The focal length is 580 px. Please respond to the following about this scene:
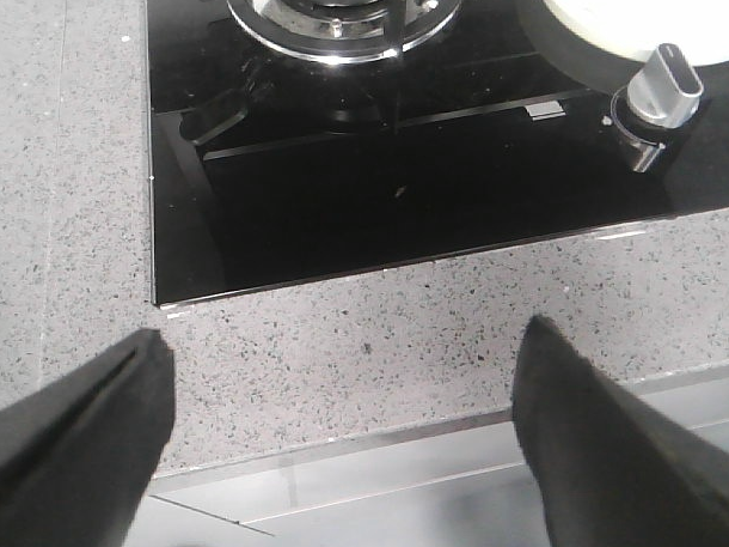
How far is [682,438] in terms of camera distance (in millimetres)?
77

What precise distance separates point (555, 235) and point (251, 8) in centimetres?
25.3

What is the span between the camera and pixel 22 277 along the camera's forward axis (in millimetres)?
327

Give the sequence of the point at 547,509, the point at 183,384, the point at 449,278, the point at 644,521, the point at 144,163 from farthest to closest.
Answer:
the point at 144,163 → the point at 449,278 → the point at 183,384 → the point at 547,509 → the point at 644,521

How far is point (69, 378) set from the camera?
8.5 cm

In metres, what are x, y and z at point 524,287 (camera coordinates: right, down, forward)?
(0.087, 0.008, 0.321)

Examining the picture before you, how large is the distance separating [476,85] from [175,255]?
218 millimetres

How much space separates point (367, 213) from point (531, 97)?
13.6 centimetres

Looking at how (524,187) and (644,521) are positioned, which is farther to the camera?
(524,187)

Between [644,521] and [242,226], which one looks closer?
[644,521]

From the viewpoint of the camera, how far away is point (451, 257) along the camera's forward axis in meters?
0.33

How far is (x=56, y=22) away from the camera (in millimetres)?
416

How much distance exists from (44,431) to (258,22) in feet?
1.23

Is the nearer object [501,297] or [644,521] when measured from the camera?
[644,521]

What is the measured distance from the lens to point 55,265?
13.00 inches

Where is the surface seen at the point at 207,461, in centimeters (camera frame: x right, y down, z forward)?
(-7.5, 8.9, 28.4)

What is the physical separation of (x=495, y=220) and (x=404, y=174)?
61mm

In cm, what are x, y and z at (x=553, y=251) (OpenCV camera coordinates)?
(10.6, -1.2, 33.0)

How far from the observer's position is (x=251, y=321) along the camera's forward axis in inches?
12.33

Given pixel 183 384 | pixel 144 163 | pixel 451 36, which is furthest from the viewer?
pixel 451 36

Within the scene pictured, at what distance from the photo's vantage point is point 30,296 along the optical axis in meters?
0.32

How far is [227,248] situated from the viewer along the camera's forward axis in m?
0.33

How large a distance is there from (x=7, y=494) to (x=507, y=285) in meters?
0.28
